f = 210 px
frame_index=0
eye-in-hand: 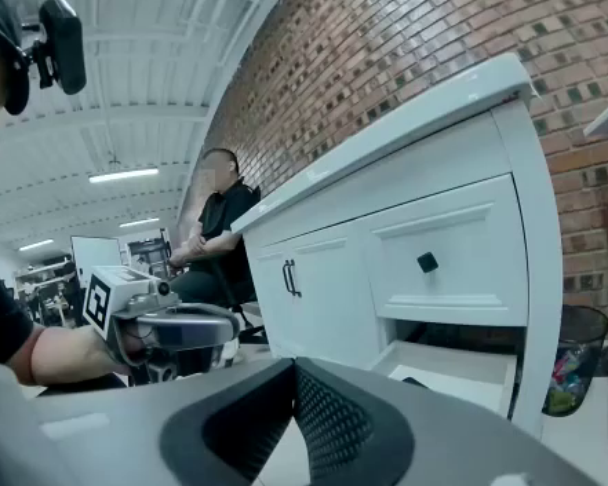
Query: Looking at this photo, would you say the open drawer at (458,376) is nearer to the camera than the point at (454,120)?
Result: no
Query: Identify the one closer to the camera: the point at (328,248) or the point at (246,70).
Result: the point at (328,248)
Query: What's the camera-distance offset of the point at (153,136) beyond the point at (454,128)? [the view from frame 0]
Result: approximately 2.482 m
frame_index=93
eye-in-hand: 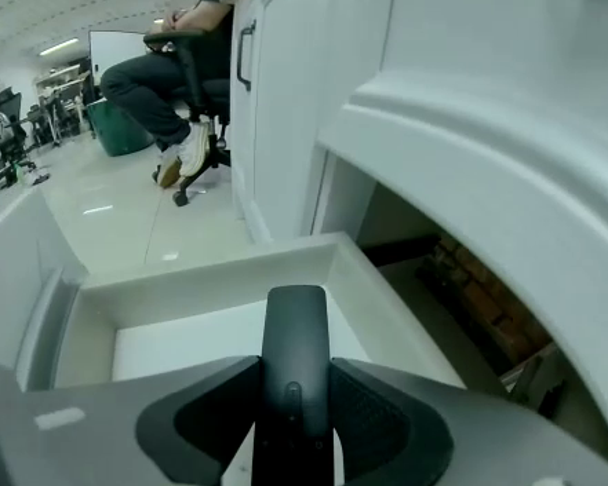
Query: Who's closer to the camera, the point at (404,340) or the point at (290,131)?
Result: the point at (404,340)
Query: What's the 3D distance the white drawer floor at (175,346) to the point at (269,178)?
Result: approximately 0.248 m
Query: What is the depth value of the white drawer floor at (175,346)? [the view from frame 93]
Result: approximately 0.144 m
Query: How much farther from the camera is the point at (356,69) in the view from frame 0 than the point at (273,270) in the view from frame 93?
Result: 0.619 m
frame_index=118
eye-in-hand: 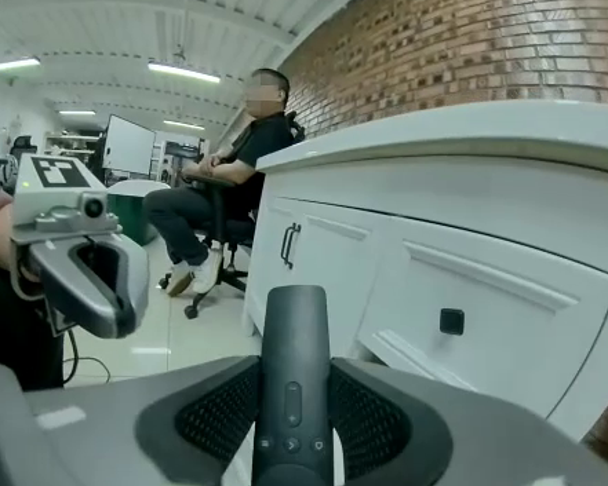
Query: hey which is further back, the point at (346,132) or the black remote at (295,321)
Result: the point at (346,132)
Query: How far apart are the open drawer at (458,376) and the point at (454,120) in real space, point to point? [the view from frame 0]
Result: approximately 0.458 m
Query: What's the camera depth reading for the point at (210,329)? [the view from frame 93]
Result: approximately 0.162 m
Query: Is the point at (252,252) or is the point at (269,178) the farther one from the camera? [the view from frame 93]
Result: the point at (269,178)
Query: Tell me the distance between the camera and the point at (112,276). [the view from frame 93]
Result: approximately 0.119 m
